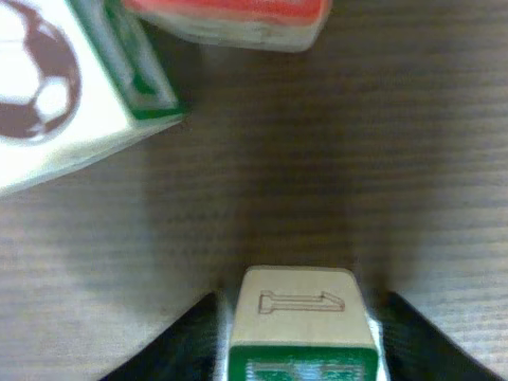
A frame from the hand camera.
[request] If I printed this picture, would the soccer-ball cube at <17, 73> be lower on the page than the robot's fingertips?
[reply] no
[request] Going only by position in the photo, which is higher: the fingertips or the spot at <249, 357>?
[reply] the fingertips
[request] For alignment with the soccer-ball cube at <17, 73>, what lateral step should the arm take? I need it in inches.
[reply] left 1.6 inches
